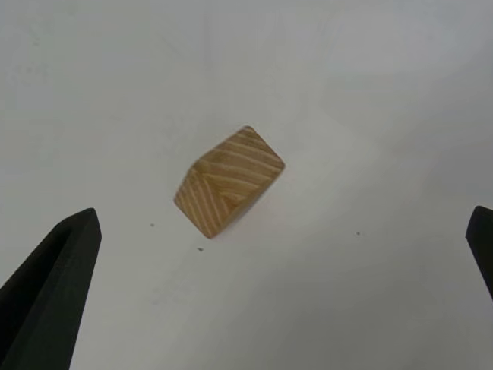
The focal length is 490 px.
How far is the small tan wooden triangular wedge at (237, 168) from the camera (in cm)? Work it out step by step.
Real size ≈ 4.7 cm
Endpoints: (187, 216), (265, 143)
Size in the image = √((265 - 187)² + (216 - 143)²) = 107 px
Distance = focal length × real size / size in the image = 490 × 4.7 / 107 = 21.5 cm
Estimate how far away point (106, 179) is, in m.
0.226
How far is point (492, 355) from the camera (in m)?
0.205
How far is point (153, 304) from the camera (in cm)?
23.1
